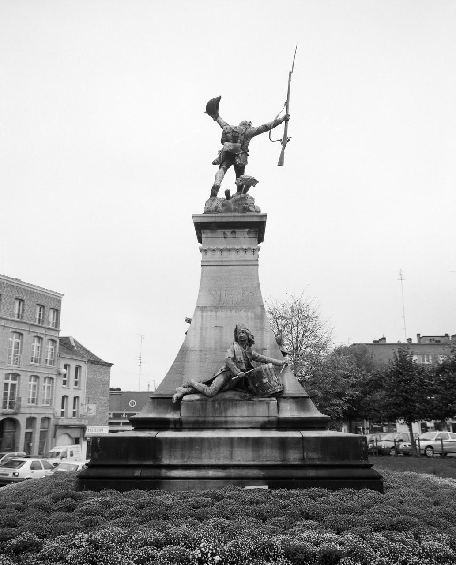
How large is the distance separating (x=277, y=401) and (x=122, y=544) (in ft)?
15.4

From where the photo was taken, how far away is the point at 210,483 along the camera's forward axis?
814 centimetres

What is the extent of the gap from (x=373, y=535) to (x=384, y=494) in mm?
2412

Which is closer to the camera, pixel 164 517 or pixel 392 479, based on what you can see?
pixel 164 517

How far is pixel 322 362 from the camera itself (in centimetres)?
3219

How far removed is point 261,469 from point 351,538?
300cm

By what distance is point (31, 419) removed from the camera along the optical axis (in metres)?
42.4

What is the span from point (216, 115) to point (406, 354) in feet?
91.6

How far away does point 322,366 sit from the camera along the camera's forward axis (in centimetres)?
3177

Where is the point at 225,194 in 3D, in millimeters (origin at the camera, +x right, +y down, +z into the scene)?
(-53, -2111, 12102)

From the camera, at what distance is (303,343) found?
108 ft

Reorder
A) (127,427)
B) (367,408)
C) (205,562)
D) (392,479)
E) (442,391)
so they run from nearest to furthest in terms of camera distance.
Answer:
1. (205,562)
2. (392,479)
3. (442,391)
4. (367,408)
5. (127,427)

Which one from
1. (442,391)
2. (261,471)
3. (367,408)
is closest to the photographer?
(261,471)

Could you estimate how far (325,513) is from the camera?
639 centimetres

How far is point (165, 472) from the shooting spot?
8.26 metres

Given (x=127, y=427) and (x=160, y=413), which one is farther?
(x=127, y=427)

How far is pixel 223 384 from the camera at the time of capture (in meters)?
9.45

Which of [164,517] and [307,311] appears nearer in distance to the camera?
[164,517]

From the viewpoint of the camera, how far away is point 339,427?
39.1m

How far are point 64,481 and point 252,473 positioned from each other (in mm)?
3750

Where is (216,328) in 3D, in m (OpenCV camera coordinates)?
(-0.23, 0.96, 10.52)

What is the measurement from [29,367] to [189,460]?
1506 inches

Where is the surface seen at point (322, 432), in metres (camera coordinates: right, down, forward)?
(1.67, 2.65, 8.91)
